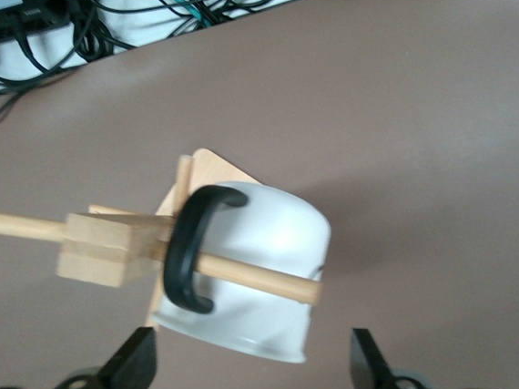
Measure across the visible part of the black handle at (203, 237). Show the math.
Real span: about 5.8 cm
Opposite edges: (180, 307), (220, 186)
Span in the image = sqrt((220 - 180)^2 + (307 - 186)^2) = 127 px
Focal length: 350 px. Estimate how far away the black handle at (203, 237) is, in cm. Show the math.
Depth = focal length * real span / span in the image = 350 * 5.8 / 127 = 16.0 cm
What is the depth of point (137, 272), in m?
0.15
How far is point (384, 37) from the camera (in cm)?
48.1
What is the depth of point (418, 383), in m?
0.11
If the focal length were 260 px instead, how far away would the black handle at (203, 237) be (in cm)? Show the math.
Depth = focal length * real span / span in the image = 260 * 5.8 / 127 = 11.9 cm
